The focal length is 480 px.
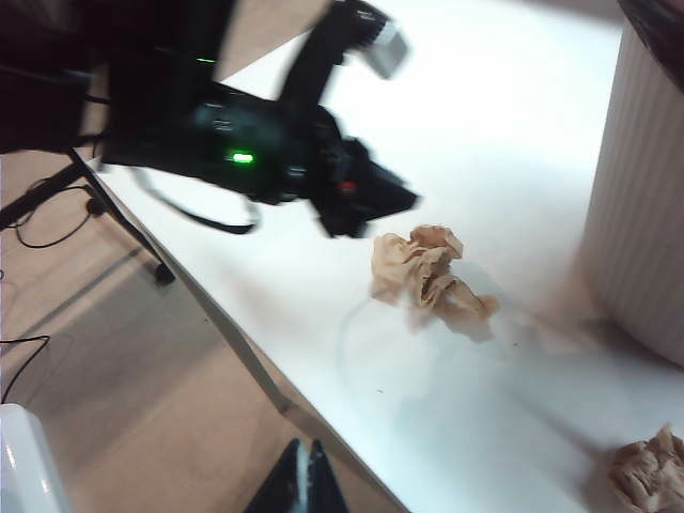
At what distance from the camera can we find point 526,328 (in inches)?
15.16

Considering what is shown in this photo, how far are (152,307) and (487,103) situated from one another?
122.0 cm

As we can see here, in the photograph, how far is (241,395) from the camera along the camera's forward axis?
123.8cm

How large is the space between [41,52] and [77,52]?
1.4cm

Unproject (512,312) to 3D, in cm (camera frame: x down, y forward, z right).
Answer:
(4.7, 39.6, 13.4)

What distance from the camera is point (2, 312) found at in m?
1.564

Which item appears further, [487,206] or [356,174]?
[487,206]

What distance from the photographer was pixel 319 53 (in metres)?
0.271

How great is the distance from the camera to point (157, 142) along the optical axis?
24.4cm

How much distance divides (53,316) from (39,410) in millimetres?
314

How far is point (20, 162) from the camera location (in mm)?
2035

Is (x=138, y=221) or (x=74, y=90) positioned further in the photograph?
(x=138, y=221)

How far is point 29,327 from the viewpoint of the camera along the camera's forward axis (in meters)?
1.506

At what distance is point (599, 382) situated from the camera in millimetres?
350

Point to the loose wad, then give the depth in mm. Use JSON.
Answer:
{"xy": [428, 273], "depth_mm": 404}

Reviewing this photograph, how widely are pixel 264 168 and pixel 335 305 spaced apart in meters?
0.186

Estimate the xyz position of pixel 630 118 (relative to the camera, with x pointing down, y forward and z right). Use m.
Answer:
(-0.078, 0.280, 0.161)

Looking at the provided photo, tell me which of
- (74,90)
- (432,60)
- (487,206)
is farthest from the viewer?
(432,60)
